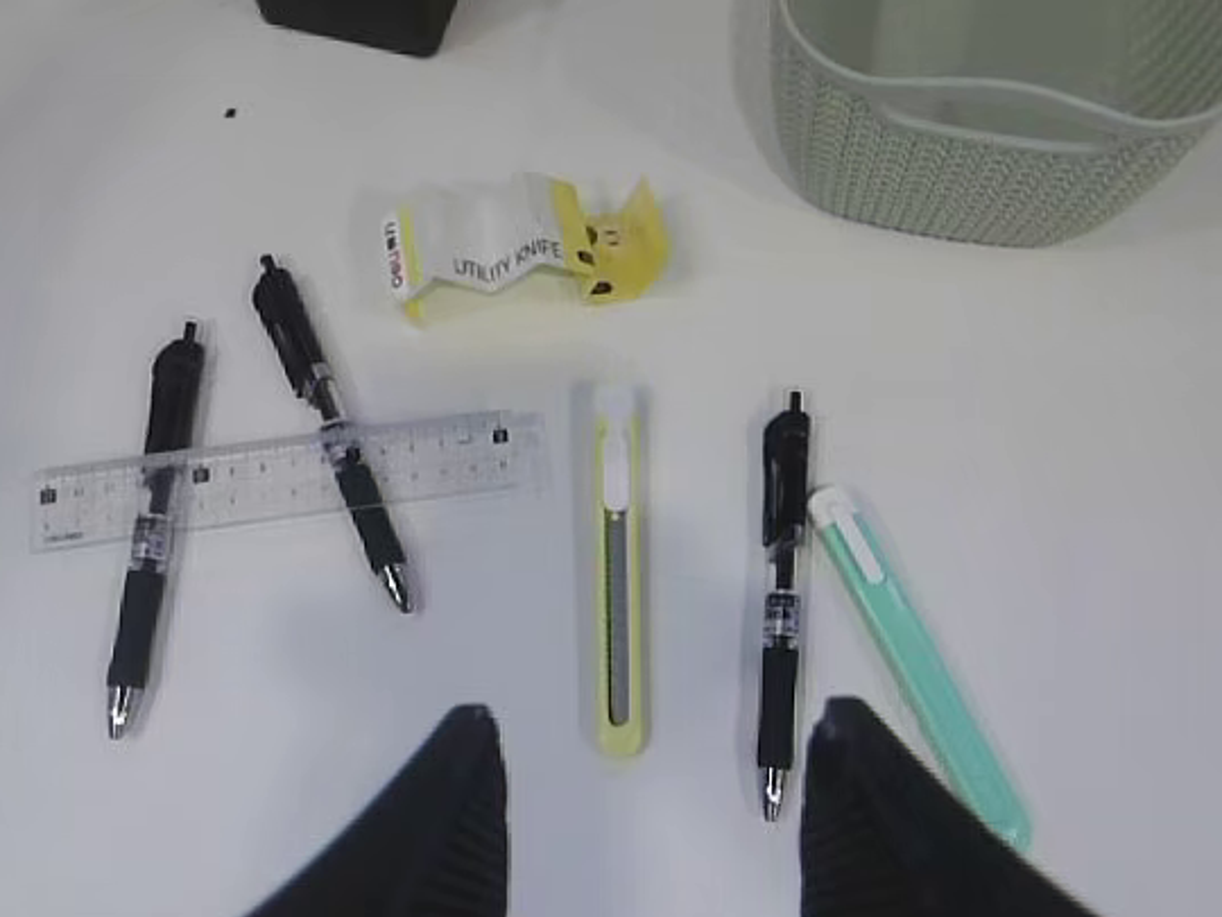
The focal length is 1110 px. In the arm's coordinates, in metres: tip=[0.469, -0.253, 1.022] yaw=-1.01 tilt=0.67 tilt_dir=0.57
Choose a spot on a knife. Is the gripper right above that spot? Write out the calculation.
Knife: pixel (621, 592)
Where the gripper would land: (636, 759)
Gap right in the picture ~ -0.004 m
Gap up in the picture ~ 0.053 m
Picture right, in the arm's axes = (cos(yaw), sin(yaw)) = (cos(-1.01), sin(-1.01)) = (0.532, -0.847)
Picture up, in the arm's axes = (-sin(yaw), cos(yaw)) = (0.847, 0.532)
Move = gap right * picture right + gap up * picture up = -0.004 * (0.532, -0.847) + 0.053 * (0.847, 0.532) = (0.043, 0.032) m
Goal = tip + move = (0.469, -0.253) + (0.043, 0.032) = (0.512, -0.221) m
Distance to move = sqrt(0.043**2 + 0.032**2) = 0.054 m
Lined up (within 0.02 m)? 0.054 >= 0.02, so no
